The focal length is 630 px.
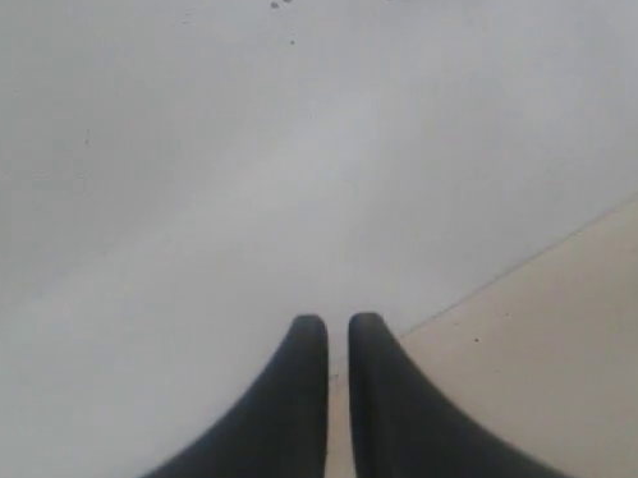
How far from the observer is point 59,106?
388 mm

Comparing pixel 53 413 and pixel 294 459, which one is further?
pixel 53 413

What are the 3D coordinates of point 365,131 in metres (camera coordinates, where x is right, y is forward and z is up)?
(0.034, 0.456, 0.079)

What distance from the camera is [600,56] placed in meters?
0.473

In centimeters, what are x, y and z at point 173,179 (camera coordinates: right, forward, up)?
(-10.0, 43.6, 4.1)

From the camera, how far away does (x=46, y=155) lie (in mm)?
403

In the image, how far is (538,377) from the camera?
50.8 cm

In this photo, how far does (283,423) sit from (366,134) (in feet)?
1.298

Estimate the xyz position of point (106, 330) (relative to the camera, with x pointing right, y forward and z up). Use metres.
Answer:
(-0.163, 0.496, -0.070)

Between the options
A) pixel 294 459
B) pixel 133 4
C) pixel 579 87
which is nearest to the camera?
pixel 294 459

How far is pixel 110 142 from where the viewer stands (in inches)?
16.12

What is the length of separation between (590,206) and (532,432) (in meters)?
0.214

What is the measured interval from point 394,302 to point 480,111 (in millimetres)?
190

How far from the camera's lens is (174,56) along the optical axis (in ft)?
1.276

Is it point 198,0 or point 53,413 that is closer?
point 198,0

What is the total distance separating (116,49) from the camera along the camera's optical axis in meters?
0.377

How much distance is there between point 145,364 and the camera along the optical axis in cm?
52.9

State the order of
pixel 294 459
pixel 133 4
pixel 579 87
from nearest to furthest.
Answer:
pixel 294 459, pixel 133 4, pixel 579 87

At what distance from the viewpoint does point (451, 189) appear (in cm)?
51.4

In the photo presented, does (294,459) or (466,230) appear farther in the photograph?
(466,230)

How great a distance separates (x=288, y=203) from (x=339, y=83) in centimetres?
10.0

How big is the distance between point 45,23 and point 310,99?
166mm

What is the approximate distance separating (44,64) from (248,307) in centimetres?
24.3
